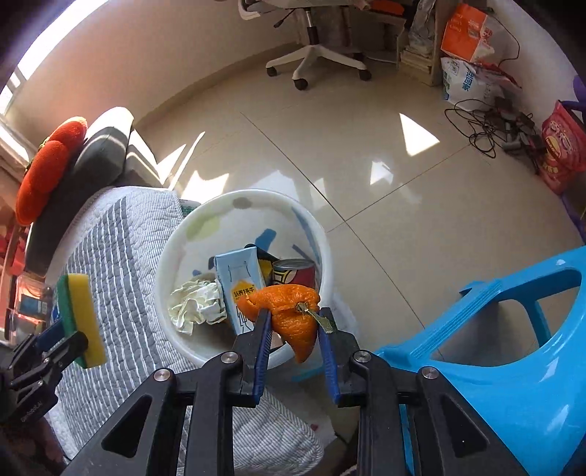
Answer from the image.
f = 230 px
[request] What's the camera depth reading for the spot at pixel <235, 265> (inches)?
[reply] 9.4
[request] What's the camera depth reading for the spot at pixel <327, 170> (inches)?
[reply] 24.2
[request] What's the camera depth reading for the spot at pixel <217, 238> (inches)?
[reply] 10.8
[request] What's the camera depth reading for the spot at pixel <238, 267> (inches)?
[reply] 9.4
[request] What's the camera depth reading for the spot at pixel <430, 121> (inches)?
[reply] 24.7
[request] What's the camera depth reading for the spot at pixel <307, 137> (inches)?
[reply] 27.1
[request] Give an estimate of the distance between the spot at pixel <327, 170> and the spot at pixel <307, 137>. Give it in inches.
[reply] 6.9
